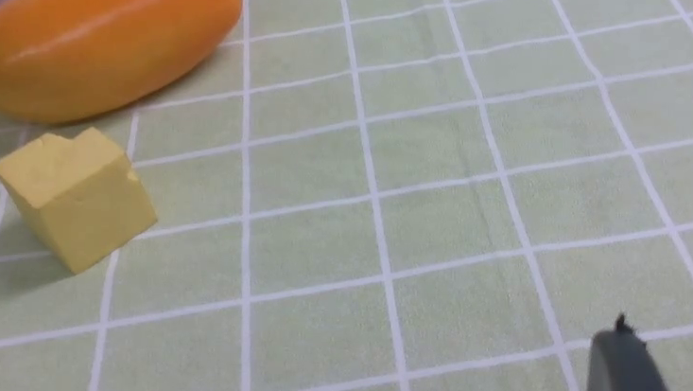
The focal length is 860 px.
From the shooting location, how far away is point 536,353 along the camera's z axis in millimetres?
255

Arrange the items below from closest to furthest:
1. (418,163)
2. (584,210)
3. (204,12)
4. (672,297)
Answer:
(672,297) → (584,210) → (418,163) → (204,12)

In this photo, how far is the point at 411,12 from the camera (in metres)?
0.396

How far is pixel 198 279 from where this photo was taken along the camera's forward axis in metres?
0.300

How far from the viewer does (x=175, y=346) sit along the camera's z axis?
11.05 inches

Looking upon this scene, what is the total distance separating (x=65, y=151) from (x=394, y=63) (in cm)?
14.2

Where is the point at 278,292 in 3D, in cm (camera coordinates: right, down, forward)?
(-2.3, 3.2, 28.9)

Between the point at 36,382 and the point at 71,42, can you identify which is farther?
the point at 71,42

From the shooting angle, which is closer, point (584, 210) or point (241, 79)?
point (584, 210)

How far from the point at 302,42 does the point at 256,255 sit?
129mm

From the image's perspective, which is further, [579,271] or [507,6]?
[507,6]

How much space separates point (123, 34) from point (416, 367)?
186 millimetres

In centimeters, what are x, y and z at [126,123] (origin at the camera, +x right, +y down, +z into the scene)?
(-9.4, -3.1, 37.0)

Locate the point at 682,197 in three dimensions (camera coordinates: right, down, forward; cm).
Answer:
(11.4, 0.1, 28.9)

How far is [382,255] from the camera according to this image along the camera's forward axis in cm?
29.3

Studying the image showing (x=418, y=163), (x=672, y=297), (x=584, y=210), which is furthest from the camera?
(x=418, y=163)

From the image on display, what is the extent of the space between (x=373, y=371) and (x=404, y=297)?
29 mm

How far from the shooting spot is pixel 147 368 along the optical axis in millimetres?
276

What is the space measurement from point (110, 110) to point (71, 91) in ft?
0.086

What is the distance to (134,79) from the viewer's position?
0.362 meters

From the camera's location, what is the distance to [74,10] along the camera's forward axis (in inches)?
13.72

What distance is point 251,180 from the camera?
33.1 centimetres

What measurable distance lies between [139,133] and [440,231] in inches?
5.59
